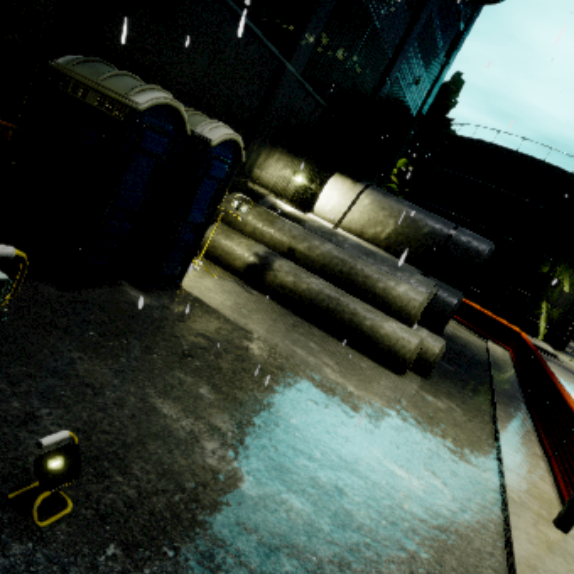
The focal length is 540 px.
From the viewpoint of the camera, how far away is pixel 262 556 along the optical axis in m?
4.27

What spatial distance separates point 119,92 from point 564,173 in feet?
142

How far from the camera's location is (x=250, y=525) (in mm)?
4545

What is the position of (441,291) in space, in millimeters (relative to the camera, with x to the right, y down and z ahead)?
(4500, 136, 16783)

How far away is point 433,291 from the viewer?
14.7m

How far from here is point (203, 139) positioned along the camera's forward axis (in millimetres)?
8315

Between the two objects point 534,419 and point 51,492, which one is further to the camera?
point 534,419

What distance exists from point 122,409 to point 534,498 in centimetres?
649

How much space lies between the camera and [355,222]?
18224 millimetres

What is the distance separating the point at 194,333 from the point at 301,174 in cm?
1103

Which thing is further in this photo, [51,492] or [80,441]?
[80,441]

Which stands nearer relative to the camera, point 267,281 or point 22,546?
point 22,546

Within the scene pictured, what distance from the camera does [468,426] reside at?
36.3ft

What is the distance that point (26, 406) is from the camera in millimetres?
4411

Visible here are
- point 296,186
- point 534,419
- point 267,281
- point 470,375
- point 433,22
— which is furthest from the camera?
point 433,22

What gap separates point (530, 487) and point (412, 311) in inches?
175

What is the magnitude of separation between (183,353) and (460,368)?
454 inches

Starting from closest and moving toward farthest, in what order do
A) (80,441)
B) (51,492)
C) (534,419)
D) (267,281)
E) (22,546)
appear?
(22,546), (51,492), (80,441), (267,281), (534,419)

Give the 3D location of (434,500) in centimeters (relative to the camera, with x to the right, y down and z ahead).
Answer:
(179, 266, 696)

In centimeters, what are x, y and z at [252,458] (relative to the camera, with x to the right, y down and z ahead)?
(-38, 178, 559)

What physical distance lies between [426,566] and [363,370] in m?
5.73

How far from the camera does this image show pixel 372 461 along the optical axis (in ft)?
23.2

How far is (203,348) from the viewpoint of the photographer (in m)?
7.75
